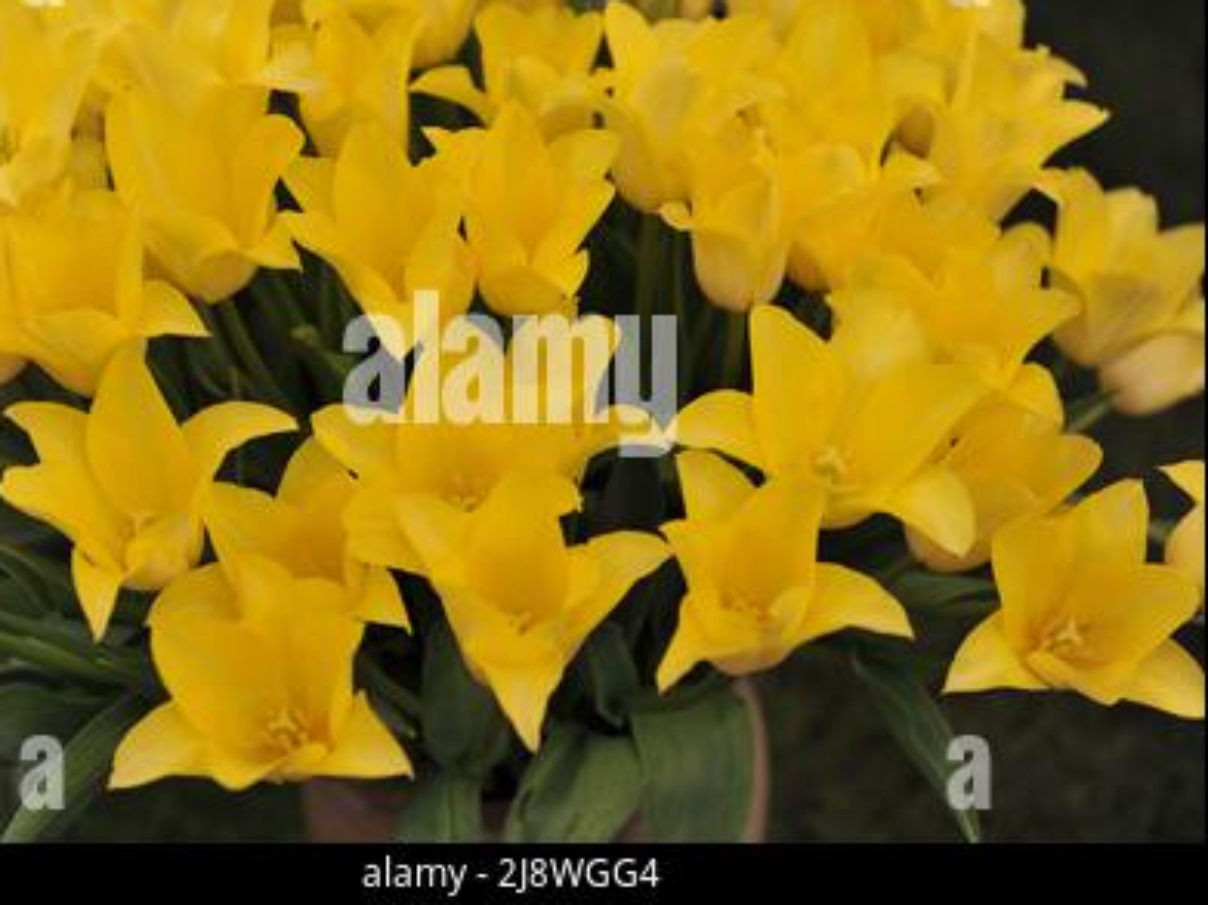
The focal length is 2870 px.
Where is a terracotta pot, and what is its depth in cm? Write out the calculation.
Location: (384, 804)
Edges: (310, 823), (767, 773)
Apparent size = √((767 − 310)² + (823 − 773)²) = 460 px
Real size ≈ 20.1 cm
Depth = focal length × real size / apparent size = 2870 × 20.1 / 460 = 125.4 cm
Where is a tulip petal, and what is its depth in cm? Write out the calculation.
Location: (230, 433)
Edges: (190, 452), (282, 412)
Apparent size = √((282 − 190)² + (452 − 412)²) = 100 px
Real size ≈ 3.7 cm
Depth = focal length × real size / apparent size = 2870 × 3.7 / 100 = 106.2 cm
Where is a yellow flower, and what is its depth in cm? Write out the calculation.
Location: (474, 433)
Edges: (347, 511), (613, 353)
Apparent size = √((613 − 347)² + (511 − 353)²) = 309 px
Real size ≈ 11.1 cm
Depth = focal length × real size / apparent size = 2870 × 11.1 / 309 = 103.1 cm
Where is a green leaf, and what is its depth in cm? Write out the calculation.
Location: (916, 724)
Edges: (866, 650), (980, 838)
Apparent size = √((980 − 866)² + (838 − 650)²) = 220 px
Real size ≈ 8.6 cm
Depth = focal length × real size / apparent size = 2870 × 8.6 / 220 = 112.2 cm
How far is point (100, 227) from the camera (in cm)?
106.3
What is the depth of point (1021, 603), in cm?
105.5
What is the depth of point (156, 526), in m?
1.03
